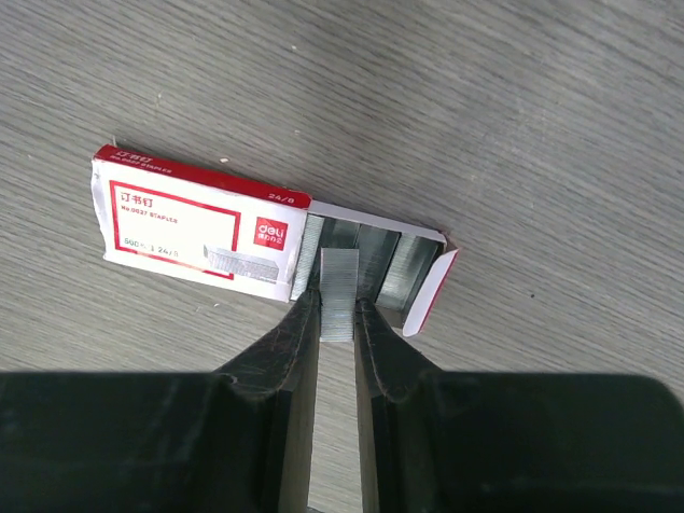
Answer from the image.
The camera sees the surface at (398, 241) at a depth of 13.9 centimeters.
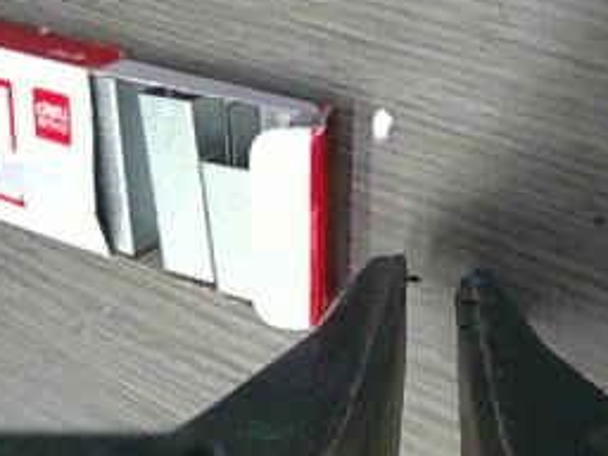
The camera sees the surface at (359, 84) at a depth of 14.9 centimeters.
